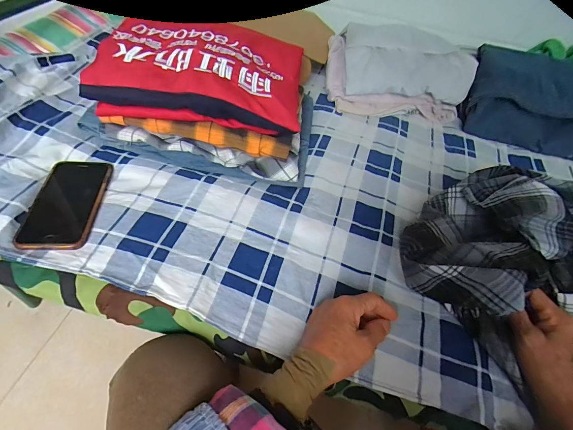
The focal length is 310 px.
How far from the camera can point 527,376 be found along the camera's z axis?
36.2 cm

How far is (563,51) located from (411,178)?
2.313 feet

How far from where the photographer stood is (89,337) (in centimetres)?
76.2

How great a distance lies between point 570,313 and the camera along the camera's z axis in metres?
0.38

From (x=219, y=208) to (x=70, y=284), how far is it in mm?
210

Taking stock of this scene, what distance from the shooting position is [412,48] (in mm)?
707

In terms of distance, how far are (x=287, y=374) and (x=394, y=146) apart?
0.51 m

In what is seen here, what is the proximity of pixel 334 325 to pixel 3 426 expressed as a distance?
2.677 feet

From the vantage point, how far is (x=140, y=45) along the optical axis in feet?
1.59

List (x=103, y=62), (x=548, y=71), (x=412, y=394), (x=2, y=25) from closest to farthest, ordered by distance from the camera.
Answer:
1. (x=412, y=394)
2. (x=103, y=62)
3. (x=2, y=25)
4. (x=548, y=71)

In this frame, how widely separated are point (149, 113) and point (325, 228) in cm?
32.6

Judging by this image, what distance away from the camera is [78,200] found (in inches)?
17.77

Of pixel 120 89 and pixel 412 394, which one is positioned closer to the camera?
pixel 412 394

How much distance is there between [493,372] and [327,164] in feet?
1.27

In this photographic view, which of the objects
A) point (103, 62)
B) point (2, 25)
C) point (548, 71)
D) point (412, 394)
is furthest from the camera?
point (548, 71)

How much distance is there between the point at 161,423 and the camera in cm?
28.2

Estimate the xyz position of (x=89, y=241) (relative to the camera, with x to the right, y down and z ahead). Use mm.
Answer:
(-263, 36, 409)

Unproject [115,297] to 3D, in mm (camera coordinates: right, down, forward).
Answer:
(-208, 100, 373)

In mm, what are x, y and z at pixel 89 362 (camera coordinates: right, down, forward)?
(-473, 353, 734)

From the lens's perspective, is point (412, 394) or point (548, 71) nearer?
point (412, 394)

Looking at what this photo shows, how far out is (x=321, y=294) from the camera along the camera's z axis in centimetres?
41.5

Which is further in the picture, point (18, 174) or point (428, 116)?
point (428, 116)

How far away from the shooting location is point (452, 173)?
0.62 m
